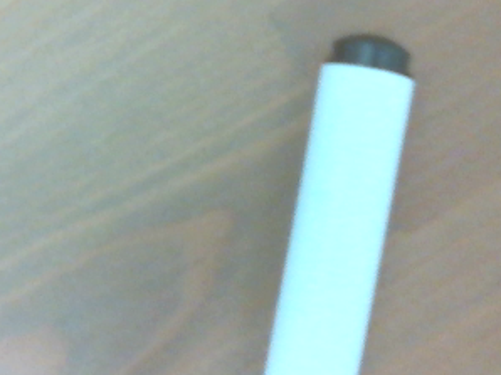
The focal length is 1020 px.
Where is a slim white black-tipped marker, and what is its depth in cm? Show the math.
Position in the image: (363, 84)
Endpoints: (281, 292), (371, 308)
Apparent size = sqrt((371 - 281)^2 + (308 - 292)^2) = 91 px
Physical size ≈ 1.7 cm
Distance = focal length * physical size / apparent size = 1020 * 1.7 / 91 = 19.1 cm
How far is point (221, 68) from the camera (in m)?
0.208
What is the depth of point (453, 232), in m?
0.205
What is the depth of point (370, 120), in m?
0.189
